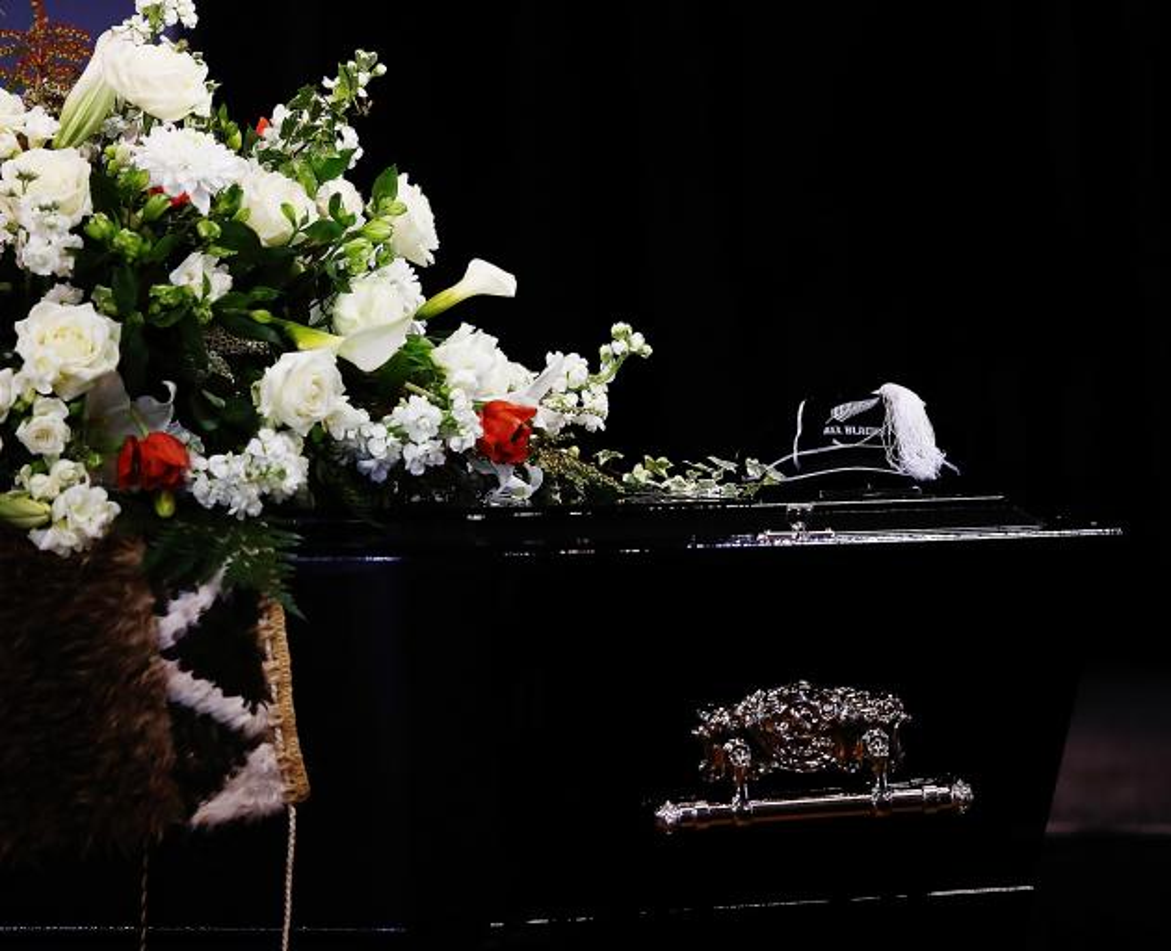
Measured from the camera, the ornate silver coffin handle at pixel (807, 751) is 171.1cm away.
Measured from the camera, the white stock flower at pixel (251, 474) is 164.9cm away.
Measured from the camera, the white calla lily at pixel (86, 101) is 177.1cm away.
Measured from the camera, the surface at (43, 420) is 163.0cm away.
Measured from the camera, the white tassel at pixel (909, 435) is 198.2cm away.
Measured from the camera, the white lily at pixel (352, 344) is 175.4cm away.
